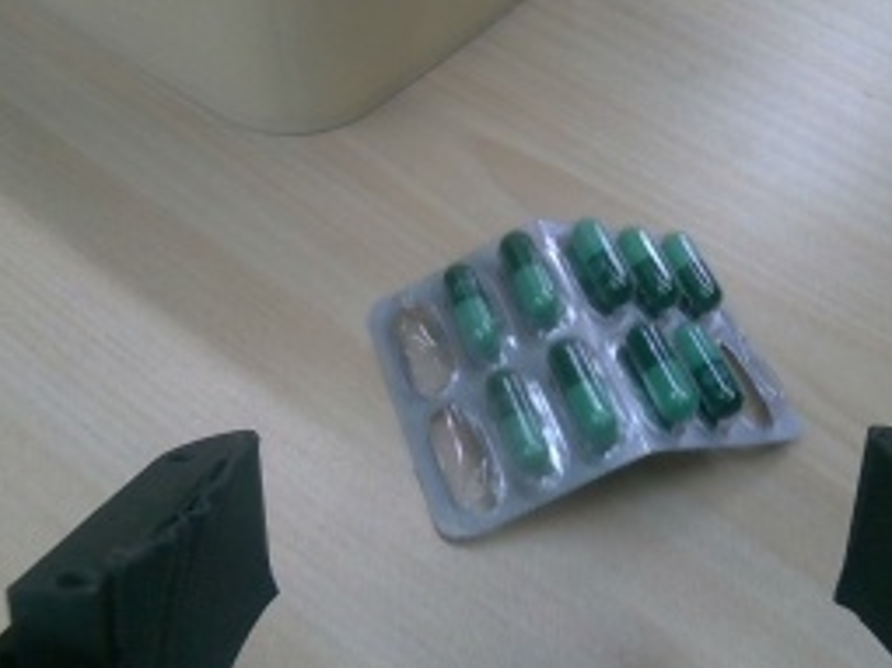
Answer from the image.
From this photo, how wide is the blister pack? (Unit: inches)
3.0 inches.
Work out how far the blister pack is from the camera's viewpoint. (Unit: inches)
5.5 inches.
